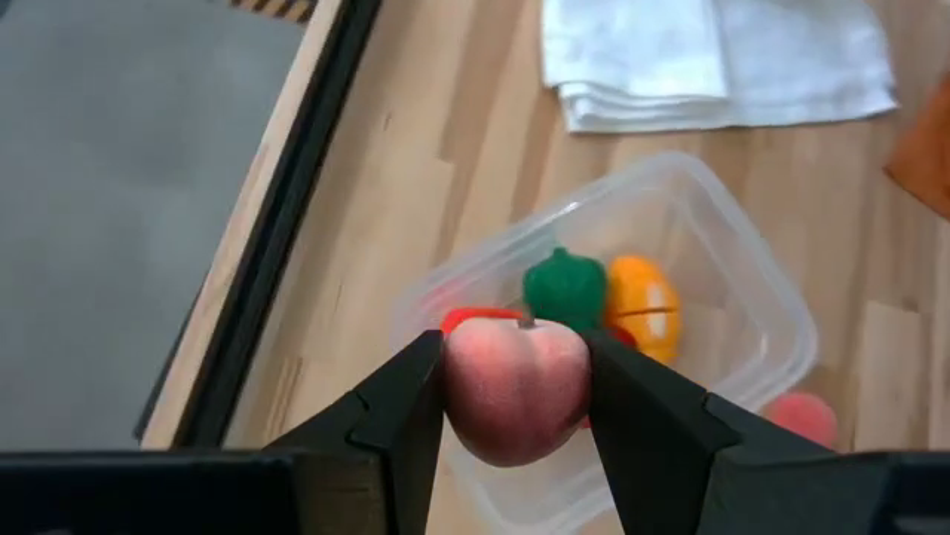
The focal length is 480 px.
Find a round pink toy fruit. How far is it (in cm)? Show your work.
Pixel: (515, 364)
Endpoints: (517, 321), (517, 464)
Size in the image = 464 - 321 = 143 px
Actual size ≈ 2.8 cm
Depth = focal length · actual size / size in the image = 480 · 2.8 / 143 = 9.4 cm
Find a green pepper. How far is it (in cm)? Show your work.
Pixel: (566, 281)
Endpoints: (524, 274), (604, 301)
Size in the image = √((604 - 524)² + (301 - 274)²) = 84 px
Actual size ≈ 4.6 cm
Depth = focal length · actual size / size in the image = 480 · 4.6 / 84 = 26.3 cm
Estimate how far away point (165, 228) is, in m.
1.174
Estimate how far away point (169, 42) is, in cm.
128.9
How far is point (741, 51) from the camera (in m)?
0.340
